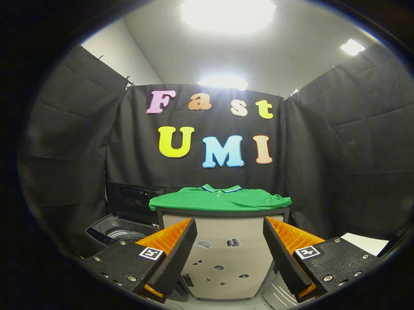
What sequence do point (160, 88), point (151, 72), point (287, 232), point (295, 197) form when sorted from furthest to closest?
point (151, 72) > point (160, 88) > point (295, 197) > point (287, 232)

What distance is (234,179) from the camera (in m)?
1.138

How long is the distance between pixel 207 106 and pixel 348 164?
4.232 ft

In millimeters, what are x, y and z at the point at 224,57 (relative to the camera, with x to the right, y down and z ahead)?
(169, -1762, 1636)

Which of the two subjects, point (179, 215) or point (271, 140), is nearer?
point (179, 215)

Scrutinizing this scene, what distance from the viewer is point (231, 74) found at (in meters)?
2.065

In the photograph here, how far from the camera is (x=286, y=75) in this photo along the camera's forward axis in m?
1.804

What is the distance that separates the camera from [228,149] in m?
1.181

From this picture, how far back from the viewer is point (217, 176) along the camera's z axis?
115.4cm

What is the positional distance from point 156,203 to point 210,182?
0.818 meters

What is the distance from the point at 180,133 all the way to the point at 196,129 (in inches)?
6.01

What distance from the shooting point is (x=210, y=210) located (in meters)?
0.336

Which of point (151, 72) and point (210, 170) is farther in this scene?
point (151, 72)

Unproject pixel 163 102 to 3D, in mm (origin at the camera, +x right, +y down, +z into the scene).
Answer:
(-447, -590, 1239)

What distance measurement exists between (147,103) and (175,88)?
0.337 m

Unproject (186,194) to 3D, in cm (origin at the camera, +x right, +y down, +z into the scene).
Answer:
(-7.6, 16.1, 48.0)

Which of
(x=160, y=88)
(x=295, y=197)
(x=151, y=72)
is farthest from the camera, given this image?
(x=151, y=72)

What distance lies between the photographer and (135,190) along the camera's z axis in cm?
60.4

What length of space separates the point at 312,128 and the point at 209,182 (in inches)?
38.76

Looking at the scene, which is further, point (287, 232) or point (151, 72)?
point (151, 72)

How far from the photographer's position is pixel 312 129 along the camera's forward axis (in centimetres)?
81.8

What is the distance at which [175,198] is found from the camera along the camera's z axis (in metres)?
0.408

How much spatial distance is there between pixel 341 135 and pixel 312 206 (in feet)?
2.023
